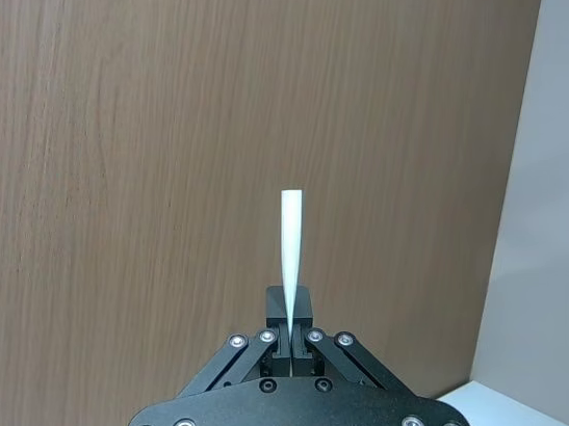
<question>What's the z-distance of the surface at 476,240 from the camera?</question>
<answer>65.4 centimeters</answer>
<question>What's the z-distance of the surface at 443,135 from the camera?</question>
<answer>53.7 centimeters</answer>
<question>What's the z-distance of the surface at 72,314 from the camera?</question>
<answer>26.1 centimeters</answer>
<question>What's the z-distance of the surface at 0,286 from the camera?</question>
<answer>23.1 centimeters</answer>
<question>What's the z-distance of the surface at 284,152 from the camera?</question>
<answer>36.9 centimeters</answer>
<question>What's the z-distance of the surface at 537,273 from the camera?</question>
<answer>65.9 centimeters</answer>
